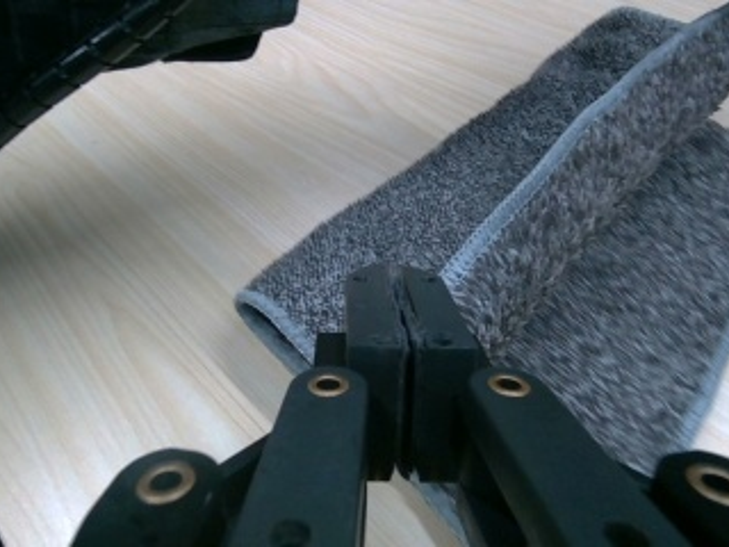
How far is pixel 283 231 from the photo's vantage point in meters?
0.231

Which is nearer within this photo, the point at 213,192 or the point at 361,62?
the point at 213,192

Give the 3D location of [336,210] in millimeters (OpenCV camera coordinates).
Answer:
(-14, -30, 239)

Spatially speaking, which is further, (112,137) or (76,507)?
(112,137)

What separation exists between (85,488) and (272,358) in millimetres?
75

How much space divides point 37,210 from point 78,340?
0.289 ft

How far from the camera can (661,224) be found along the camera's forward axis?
0.227m

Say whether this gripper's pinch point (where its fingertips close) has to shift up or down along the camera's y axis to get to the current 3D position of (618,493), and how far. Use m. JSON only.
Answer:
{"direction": "down", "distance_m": 0.017}

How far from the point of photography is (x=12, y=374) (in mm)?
184

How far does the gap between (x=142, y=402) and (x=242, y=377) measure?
0.122ft

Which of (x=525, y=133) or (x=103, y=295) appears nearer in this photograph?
(x=103, y=295)

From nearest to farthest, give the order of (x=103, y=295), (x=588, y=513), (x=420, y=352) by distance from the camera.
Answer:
1. (x=588, y=513)
2. (x=420, y=352)
3. (x=103, y=295)

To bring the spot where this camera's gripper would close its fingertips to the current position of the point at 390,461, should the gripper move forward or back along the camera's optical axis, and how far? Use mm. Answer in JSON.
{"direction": "back", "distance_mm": 31}

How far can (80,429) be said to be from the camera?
172 mm

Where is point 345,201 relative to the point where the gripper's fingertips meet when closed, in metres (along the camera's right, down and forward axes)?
(-0.015, -0.042, 0.130)

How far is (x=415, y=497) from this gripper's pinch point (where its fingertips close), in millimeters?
82

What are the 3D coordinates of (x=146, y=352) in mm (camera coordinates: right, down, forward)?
(-86, 31, 191)

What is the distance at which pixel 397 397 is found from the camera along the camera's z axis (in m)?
0.080

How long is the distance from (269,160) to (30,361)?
0.144 metres

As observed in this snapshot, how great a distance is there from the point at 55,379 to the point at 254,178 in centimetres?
12.8

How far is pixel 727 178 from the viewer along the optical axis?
246 mm

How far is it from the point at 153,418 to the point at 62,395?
3.8 cm

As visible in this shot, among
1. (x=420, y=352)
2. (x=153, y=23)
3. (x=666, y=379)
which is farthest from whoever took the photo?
(x=666, y=379)

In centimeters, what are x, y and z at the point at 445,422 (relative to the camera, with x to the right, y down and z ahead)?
(1.3, 2.4, 8.0)

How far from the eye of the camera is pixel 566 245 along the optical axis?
0.177m

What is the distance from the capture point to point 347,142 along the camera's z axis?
0.890ft

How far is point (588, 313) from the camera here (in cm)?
19.6
